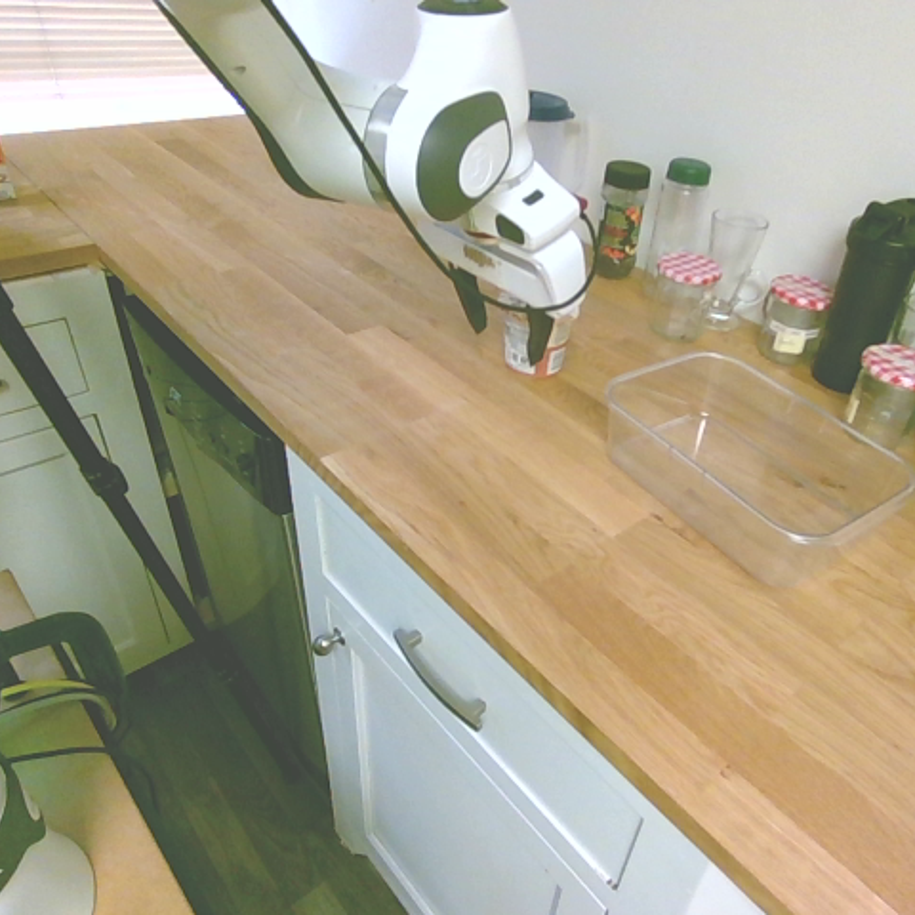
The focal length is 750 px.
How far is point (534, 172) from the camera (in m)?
0.660
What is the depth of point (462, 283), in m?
0.797
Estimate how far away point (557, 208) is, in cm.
64.6
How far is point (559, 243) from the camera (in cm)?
66.0
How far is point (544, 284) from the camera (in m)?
0.687
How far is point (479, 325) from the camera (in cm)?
84.0
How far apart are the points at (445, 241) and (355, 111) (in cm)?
22.1
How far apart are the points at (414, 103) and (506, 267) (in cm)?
20.5
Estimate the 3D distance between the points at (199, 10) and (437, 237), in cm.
36.7
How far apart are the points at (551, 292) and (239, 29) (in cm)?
31.6
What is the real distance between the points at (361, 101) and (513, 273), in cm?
21.5
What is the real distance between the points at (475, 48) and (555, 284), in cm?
20.0
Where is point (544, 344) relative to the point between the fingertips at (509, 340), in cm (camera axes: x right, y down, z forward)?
3.7, 1.0, -3.9
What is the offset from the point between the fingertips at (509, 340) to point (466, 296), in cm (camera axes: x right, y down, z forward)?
-4.7, -4.4, -1.9
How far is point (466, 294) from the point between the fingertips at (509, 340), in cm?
6.9
